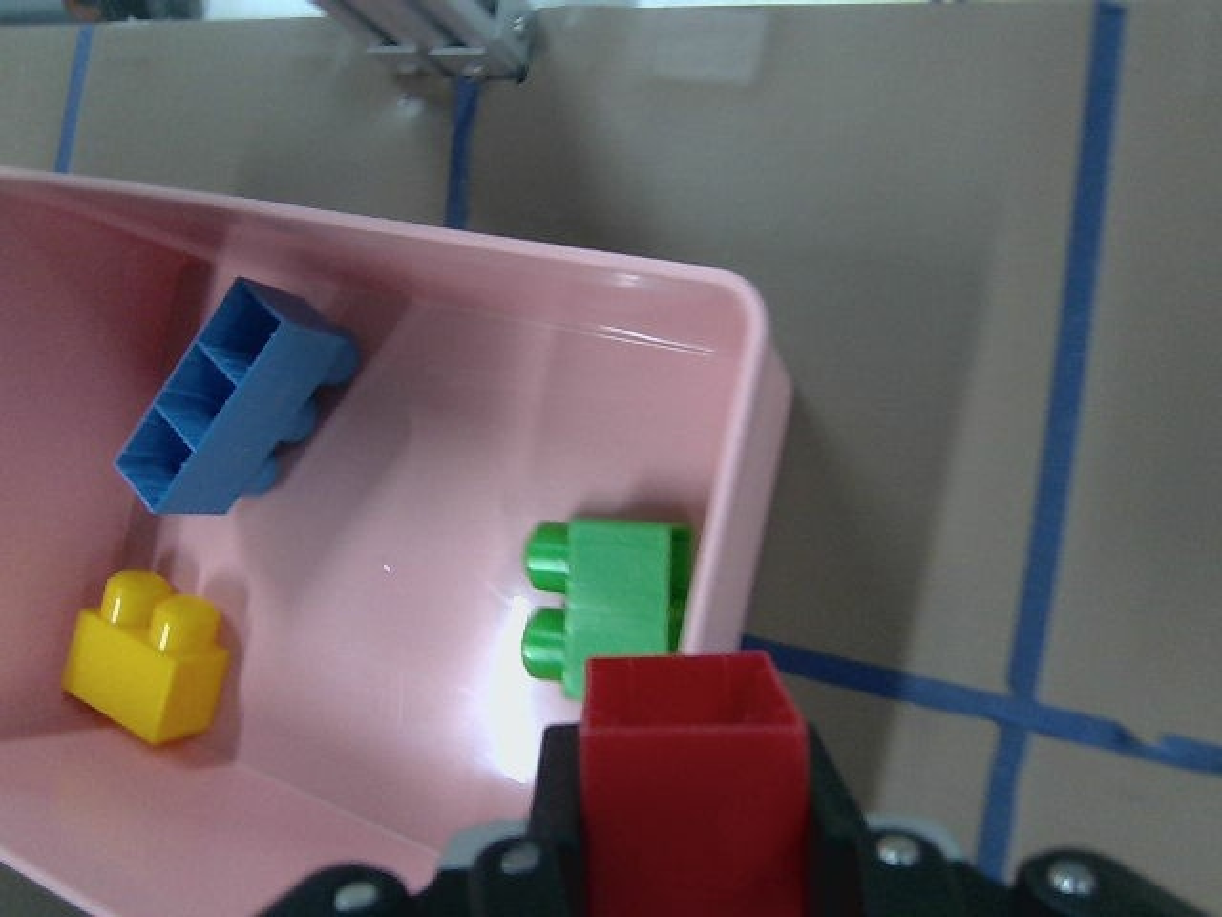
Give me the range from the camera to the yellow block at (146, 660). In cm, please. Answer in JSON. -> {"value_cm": 38.2}
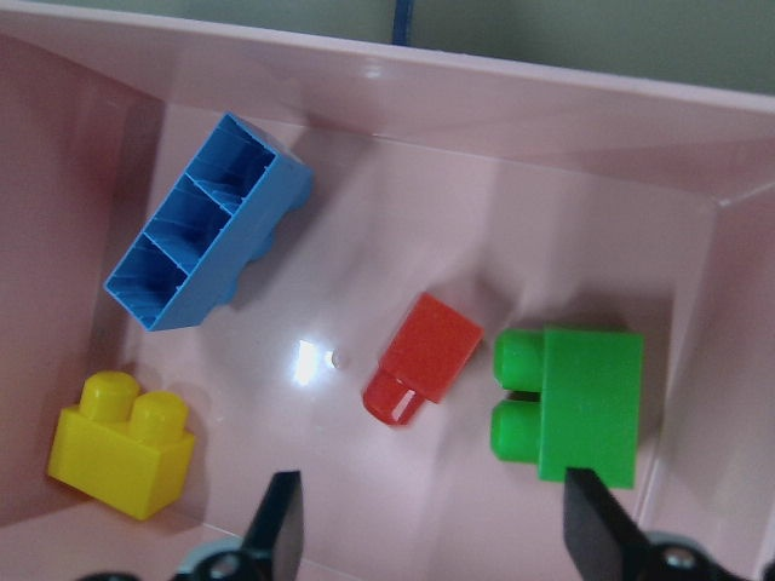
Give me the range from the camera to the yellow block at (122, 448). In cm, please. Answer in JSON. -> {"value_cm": 28.1}
